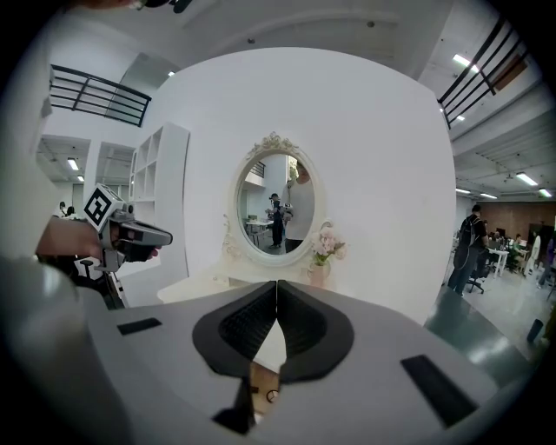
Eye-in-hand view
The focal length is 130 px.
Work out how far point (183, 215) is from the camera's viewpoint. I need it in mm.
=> Looks like 1007 millimetres.
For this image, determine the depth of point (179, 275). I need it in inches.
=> The depth is 40.3 inches.
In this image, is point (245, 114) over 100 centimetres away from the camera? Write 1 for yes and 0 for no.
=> 0
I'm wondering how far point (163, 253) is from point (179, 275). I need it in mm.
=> 286 millimetres or so.
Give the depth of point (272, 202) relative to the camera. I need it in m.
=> The depth is 0.751 metres.
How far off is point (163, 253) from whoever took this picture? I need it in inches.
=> 34.8 inches.
